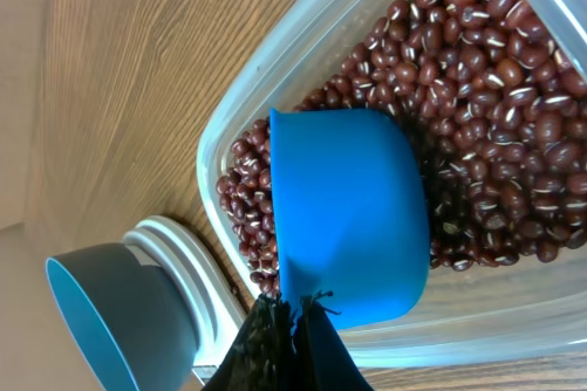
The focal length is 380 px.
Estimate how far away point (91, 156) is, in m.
0.455
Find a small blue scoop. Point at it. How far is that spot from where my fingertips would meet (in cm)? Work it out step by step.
Where the fingertips would meet: at (298, 319), depth ≈ 9.5 cm
Small blue scoop: at (350, 205), depth ≈ 10.8 cm
Forward = object depth - fingertip depth = 10.8 - 9.5 = 1.3 cm
Right of the fingertips ≈ 1.5 cm
Down from the fingertips ≈ -2.7 cm
Straight-line distance = √(forward² + right² + down²) = √(1.3² + 1.5² + (-2.7)²) = 3.4 cm
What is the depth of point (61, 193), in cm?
59.7
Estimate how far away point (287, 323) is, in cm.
7.7
